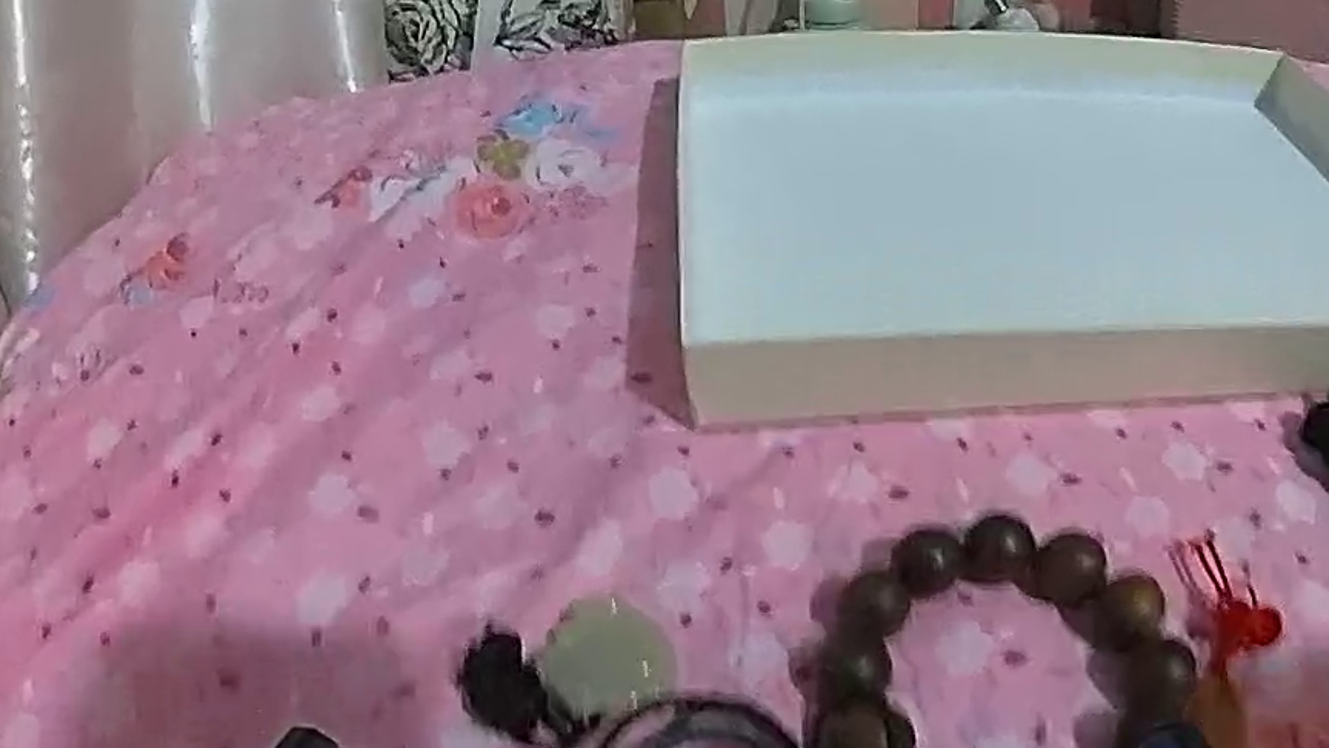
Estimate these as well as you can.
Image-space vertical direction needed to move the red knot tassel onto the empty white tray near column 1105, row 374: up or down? up
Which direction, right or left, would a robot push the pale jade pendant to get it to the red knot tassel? right
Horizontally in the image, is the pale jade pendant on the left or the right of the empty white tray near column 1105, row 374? left
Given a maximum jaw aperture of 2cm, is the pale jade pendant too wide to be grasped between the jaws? yep
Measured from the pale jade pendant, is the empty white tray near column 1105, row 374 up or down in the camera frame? up
